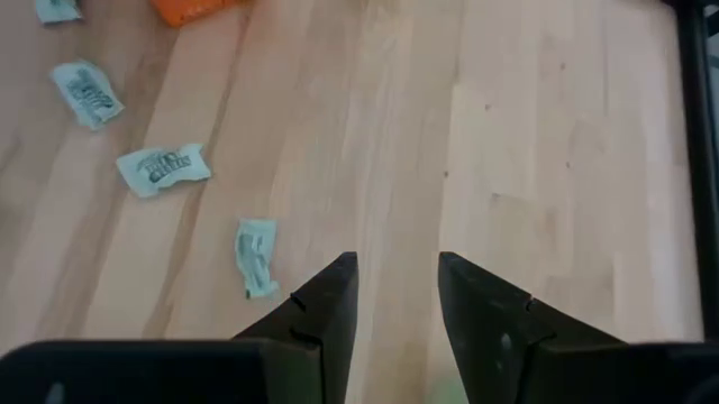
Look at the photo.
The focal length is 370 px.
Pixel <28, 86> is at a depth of 24 cm.
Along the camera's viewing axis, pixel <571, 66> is 39 cm out.
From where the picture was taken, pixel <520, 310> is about 7 cm away.
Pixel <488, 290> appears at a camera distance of 8 cm.
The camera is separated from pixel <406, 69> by 33 cm.
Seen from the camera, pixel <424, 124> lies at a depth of 32 cm.
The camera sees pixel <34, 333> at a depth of 22 cm.
